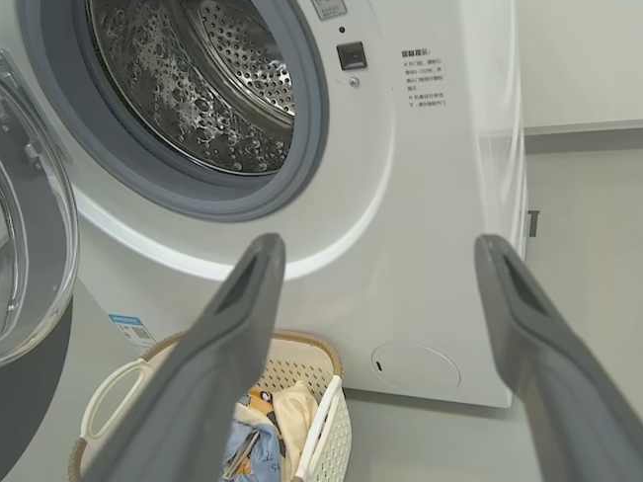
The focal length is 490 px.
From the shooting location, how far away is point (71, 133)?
1.794ft

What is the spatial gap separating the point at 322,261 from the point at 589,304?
431 millimetres

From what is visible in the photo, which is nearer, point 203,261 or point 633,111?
point 203,261

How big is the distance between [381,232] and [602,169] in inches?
28.09

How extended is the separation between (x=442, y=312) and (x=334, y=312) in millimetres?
126

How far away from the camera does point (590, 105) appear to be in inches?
36.23

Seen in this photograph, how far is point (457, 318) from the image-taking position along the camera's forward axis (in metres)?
0.49

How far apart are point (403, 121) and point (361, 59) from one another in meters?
0.06

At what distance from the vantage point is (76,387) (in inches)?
33.58

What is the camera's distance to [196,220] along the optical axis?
570 millimetres

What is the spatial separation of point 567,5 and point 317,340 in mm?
753

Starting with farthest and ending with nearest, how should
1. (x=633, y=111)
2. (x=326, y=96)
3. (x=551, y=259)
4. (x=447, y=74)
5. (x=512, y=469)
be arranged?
(x=633, y=111)
(x=551, y=259)
(x=512, y=469)
(x=326, y=96)
(x=447, y=74)

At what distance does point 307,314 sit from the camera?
570 mm

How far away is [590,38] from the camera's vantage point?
851mm

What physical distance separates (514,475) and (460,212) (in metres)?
0.32

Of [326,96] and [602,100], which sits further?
[602,100]

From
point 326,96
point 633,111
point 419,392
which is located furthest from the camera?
point 633,111

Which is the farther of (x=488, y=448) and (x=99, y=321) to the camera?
(x=99, y=321)

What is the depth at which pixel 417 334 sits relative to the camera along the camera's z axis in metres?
0.53

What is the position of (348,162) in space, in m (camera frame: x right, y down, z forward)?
(0.025, -0.074, 0.448)

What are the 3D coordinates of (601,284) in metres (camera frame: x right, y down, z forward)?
(0.427, 0.066, 0.702)

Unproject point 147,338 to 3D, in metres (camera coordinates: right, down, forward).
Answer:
(-0.257, 0.144, 0.741)

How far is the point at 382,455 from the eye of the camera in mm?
590
